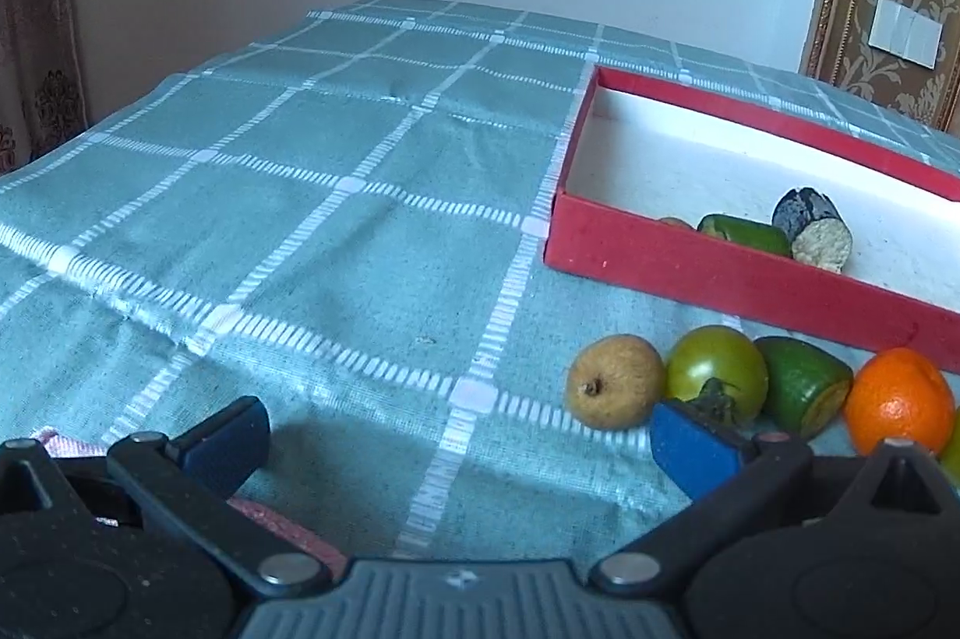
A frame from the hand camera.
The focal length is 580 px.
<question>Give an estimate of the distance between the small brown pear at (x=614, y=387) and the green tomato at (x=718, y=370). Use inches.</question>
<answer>1.3 in</answer>
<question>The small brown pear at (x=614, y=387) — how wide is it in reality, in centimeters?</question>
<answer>2.9 cm</answer>
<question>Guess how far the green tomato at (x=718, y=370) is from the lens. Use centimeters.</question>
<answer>15.6 cm</answer>
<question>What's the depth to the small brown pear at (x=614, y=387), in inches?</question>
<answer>6.2 in</answer>
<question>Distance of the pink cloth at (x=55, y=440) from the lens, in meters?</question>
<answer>0.126 m</answer>
